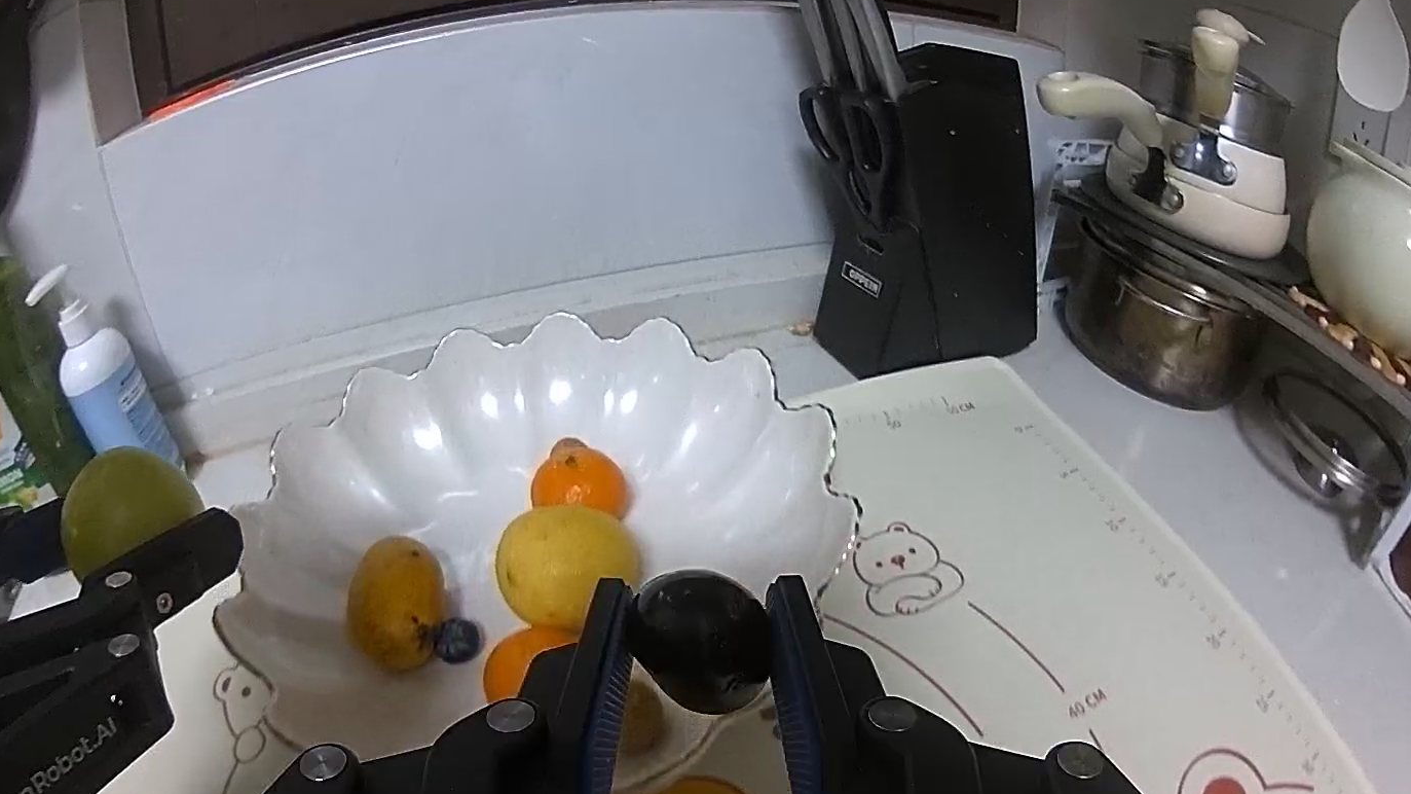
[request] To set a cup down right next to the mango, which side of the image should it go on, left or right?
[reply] Left
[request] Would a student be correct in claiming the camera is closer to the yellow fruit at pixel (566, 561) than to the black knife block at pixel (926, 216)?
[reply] Yes
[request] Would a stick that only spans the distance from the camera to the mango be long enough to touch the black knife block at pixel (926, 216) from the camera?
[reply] No
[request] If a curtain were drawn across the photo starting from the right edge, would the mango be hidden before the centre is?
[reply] No
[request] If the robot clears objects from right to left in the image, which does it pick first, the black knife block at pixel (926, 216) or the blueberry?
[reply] The black knife block
